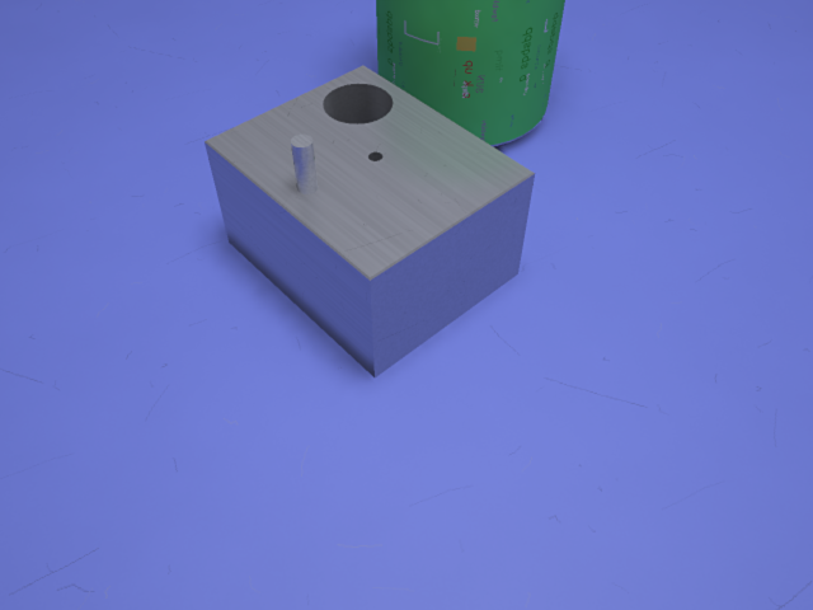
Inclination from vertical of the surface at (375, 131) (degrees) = 90
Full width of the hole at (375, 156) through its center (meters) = 0.005
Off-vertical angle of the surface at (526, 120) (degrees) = 0
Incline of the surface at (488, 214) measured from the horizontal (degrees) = 90
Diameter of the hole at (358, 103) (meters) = 0.024
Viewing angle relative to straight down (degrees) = 41
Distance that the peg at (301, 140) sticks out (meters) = 0.017
